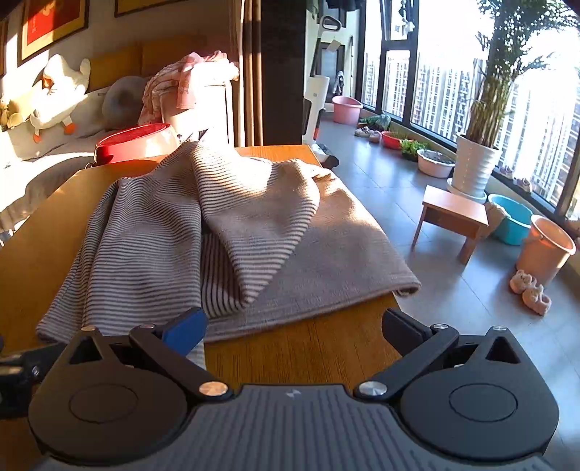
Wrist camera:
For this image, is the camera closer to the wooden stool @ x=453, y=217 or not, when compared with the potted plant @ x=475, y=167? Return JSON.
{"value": true}
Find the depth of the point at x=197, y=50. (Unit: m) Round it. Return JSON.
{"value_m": 1.28}
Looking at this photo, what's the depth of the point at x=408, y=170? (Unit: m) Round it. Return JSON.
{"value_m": 2.20}
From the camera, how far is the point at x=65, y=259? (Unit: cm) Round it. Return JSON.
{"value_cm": 27}
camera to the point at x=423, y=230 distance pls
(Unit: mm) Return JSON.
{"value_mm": 1372}
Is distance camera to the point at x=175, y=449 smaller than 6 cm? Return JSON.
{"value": true}
